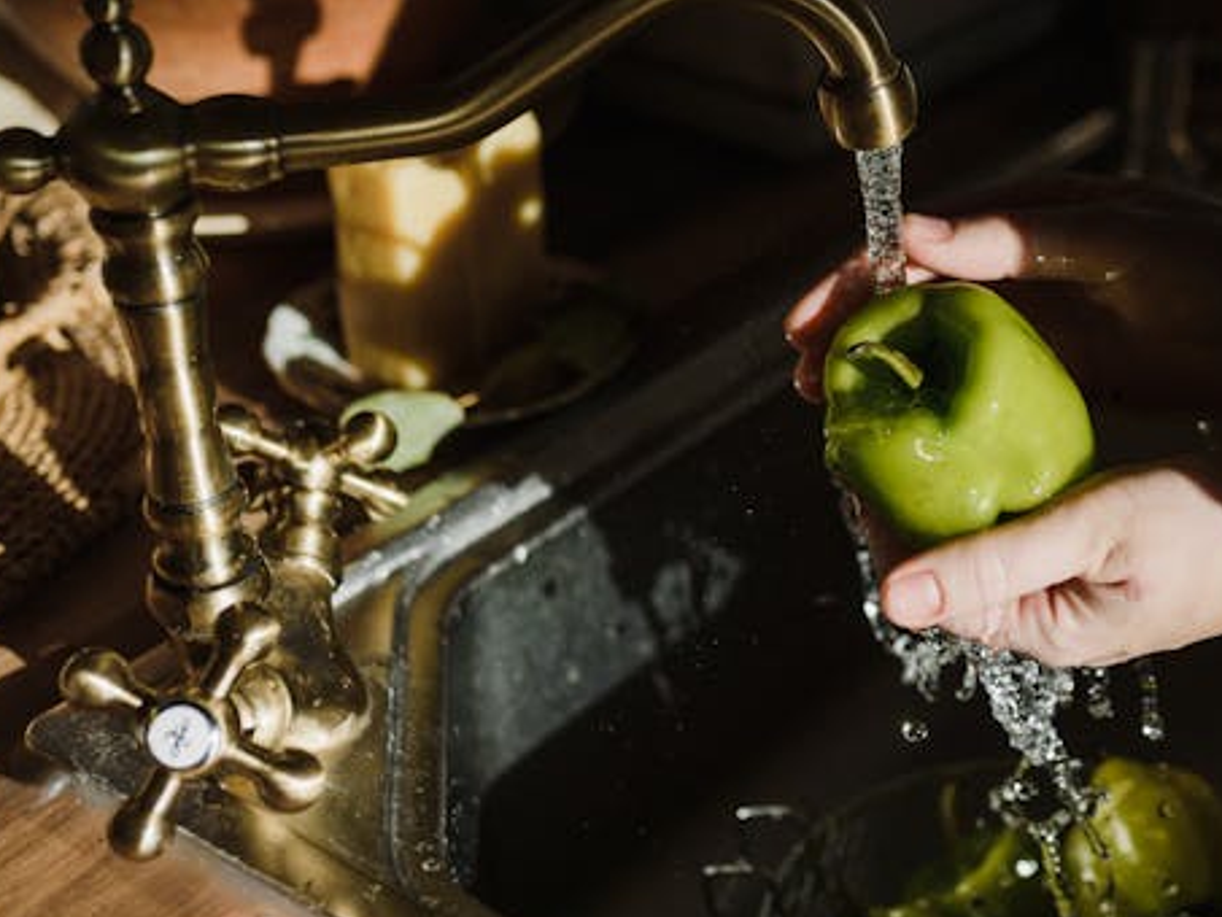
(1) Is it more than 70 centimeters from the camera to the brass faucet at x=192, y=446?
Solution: yes
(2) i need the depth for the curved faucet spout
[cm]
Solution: 91.7 centimeters.
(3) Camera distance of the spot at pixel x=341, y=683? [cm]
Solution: The depth is 101.3 centimeters.
